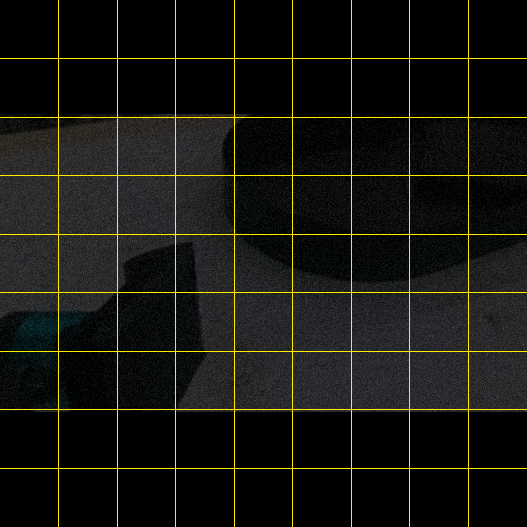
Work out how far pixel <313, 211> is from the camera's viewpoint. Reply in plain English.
That's 287mm.

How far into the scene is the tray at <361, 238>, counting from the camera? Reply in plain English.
Estimated at 223mm.

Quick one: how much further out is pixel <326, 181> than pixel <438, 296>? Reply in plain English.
It's 82mm deeper.

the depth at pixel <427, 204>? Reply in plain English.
It's roughly 297mm from the lens.

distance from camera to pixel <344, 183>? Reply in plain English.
314mm, roughly.

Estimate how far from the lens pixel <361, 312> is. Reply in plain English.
Roughly 223mm.

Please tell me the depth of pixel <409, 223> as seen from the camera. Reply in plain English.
281mm, roughly.

